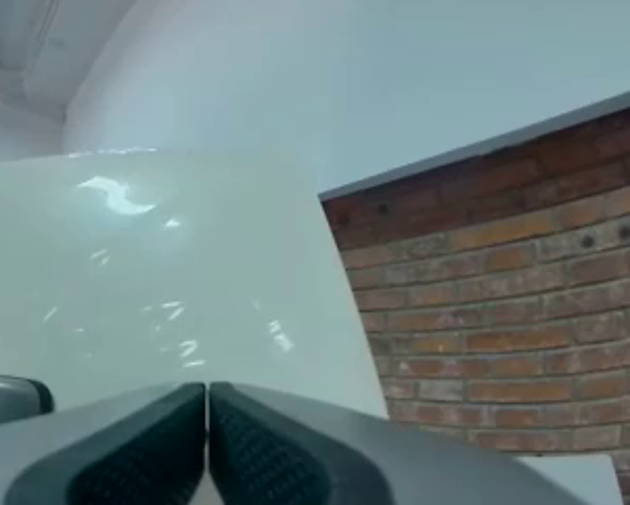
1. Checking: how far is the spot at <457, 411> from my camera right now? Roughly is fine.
75 cm
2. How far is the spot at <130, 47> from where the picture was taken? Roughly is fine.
151 cm
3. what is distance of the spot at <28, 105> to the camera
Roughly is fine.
203 cm
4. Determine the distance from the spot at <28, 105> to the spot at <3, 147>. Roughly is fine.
55 cm
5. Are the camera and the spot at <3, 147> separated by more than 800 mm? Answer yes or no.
Yes
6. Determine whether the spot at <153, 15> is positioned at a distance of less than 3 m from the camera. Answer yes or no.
Yes
